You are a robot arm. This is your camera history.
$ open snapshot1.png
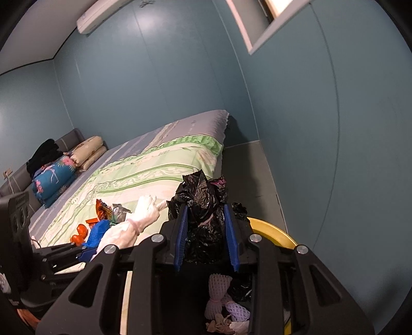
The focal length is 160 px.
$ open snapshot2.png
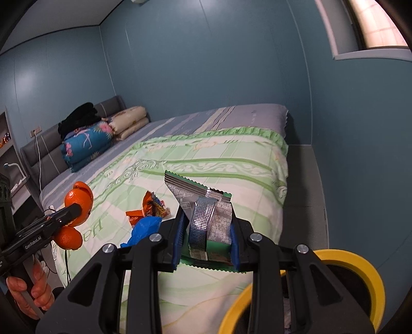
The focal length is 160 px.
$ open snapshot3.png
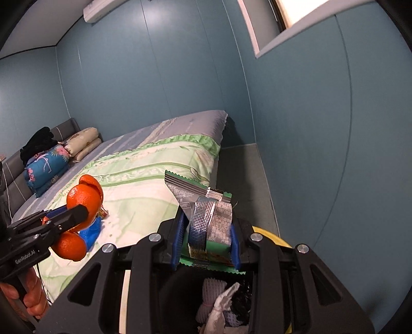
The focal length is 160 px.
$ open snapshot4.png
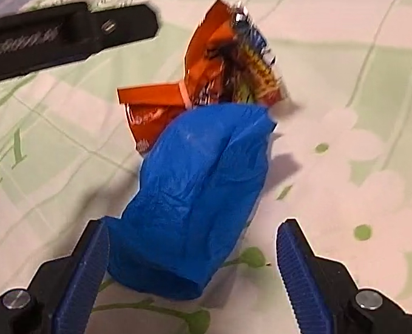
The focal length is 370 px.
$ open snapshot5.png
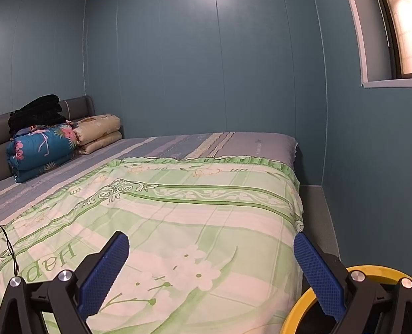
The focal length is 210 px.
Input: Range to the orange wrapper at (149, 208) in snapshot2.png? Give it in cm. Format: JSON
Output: {"result_cm": 39.3}
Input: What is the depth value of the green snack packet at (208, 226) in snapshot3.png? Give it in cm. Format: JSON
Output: {"result_cm": 8.8}
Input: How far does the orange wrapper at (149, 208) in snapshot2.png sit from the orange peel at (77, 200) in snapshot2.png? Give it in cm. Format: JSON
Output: {"result_cm": 24.2}
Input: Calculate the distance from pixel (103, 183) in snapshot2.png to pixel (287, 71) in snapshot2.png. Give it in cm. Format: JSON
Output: {"result_cm": 166.4}
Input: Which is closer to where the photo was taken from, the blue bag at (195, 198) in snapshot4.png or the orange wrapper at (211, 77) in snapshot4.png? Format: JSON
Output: {"result": "blue bag"}
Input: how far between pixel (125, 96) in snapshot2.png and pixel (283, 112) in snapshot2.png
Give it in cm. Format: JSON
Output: {"result_cm": 225.8}
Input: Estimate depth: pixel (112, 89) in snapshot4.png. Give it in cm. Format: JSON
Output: {"result_cm": 36.7}
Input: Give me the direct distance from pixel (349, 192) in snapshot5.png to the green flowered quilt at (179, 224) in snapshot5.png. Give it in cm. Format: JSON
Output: {"result_cm": 88.5}
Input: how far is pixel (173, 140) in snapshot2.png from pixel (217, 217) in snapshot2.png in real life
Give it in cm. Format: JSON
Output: {"result_cm": 86.8}
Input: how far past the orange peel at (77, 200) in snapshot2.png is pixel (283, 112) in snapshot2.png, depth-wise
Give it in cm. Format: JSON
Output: {"result_cm": 100.1}
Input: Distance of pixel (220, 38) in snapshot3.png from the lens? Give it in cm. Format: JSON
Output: {"result_cm": 115.9}
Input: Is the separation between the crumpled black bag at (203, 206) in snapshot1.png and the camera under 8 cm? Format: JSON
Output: {"result": false}
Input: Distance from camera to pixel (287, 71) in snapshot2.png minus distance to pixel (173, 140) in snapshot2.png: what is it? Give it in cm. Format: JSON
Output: {"result_cm": 19.3}
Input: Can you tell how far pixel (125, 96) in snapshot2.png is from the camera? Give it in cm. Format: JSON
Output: {"result_cm": 213.0}
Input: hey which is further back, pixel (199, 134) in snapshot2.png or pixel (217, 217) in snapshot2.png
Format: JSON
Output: {"result": "pixel (199, 134) in snapshot2.png"}
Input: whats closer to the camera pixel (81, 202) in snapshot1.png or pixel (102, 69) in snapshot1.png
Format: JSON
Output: {"result": "pixel (81, 202) in snapshot1.png"}
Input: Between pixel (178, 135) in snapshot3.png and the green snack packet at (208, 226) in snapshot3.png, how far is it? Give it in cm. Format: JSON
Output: {"result_cm": 89.0}
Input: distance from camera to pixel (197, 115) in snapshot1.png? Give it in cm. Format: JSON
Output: {"result_cm": 157.9}
